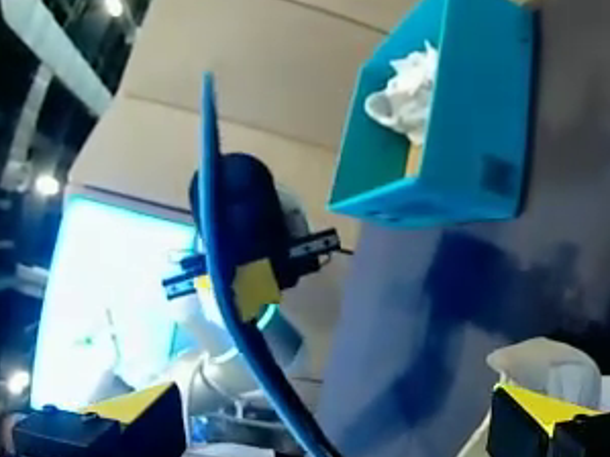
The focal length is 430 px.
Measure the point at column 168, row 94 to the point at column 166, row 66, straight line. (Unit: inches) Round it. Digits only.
7

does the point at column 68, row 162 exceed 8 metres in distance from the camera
nope

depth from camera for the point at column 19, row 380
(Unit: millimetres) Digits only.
5159

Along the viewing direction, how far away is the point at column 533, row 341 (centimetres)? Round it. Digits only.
28

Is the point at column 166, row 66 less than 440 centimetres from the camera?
yep

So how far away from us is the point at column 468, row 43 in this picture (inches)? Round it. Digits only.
18

